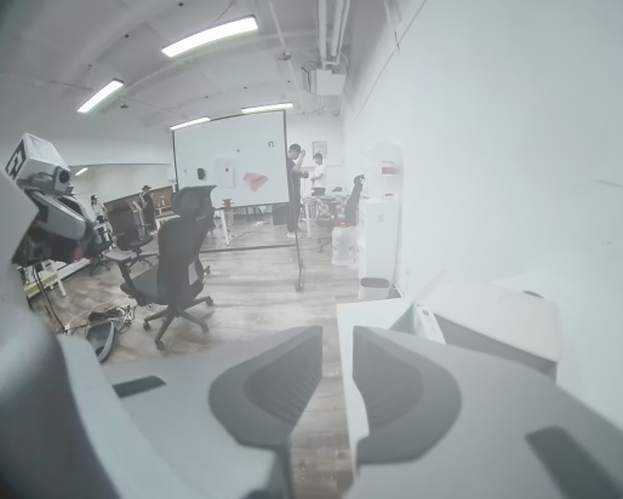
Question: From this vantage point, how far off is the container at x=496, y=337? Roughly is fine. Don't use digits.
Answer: Fifteen centimetres.

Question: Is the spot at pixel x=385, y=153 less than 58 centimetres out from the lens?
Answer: No.

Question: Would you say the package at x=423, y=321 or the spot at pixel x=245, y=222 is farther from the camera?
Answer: The spot at pixel x=245, y=222.

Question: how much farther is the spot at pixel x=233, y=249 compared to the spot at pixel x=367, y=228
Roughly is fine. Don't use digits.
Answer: Sixty centimetres.

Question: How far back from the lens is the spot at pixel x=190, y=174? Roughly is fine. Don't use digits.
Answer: One hundred fifty-six centimetres.

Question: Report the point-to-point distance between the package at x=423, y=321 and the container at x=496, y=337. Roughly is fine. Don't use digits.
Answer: Ten centimetres.

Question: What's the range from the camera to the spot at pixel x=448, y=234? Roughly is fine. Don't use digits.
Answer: Seventy centimetres.

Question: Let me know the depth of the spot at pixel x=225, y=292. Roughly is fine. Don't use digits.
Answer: One hundred seventy-nine centimetres.

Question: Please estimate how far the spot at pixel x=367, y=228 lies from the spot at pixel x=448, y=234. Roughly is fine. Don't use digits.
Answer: Sixty-seven centimetres.

